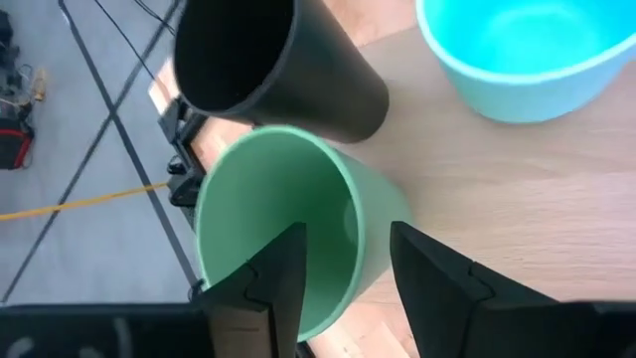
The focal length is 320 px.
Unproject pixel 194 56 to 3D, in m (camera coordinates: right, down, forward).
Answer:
(-0.063, -0.064, 0.160)

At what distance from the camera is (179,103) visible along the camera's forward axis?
0.55m

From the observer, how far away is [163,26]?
2.21 metres

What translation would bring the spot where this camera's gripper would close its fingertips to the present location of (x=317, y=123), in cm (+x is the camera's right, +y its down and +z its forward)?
(-1.2, -5.2, 7.0)

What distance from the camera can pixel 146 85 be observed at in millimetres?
2278

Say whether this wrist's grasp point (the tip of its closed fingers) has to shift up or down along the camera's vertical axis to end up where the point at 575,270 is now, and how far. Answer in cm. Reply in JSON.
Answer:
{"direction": "down", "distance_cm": 2.7}

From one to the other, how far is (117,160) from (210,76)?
105.82 inches

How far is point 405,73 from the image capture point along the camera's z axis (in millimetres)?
224

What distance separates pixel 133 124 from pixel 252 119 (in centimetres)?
259.2

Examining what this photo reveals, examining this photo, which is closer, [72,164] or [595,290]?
[595,290]

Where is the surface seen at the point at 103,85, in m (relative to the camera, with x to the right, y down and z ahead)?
(-1.780, -0.809, 2.614)

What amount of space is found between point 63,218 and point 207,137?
310.7 cm

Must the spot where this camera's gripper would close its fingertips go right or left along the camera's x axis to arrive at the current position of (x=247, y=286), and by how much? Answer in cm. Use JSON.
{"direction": "left", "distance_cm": 2.4}

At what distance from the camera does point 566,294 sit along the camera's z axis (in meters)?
0.17

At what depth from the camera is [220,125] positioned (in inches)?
21.09

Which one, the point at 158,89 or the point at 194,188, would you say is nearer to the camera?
the point at 194,188

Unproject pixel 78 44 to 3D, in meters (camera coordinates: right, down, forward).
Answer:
(-2.229, -1.280, 2.922)

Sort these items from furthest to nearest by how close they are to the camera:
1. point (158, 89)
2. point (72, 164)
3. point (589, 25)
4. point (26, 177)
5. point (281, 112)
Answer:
point (26, 177) > point (72, 164) > point (158, 89) > point (589, 25) > point (281, 112)

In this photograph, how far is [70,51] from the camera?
300.5cm

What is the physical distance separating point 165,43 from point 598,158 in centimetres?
254.7

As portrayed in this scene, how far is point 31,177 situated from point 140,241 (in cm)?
211.4

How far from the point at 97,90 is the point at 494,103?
327.3 centimetres

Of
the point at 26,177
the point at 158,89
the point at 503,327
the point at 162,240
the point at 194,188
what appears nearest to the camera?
the point at 503,327

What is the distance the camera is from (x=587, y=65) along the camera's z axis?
104mm

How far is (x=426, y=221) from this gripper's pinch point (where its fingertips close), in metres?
0.12

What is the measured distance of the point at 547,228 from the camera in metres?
0.17

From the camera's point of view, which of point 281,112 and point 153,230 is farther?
point 153,230
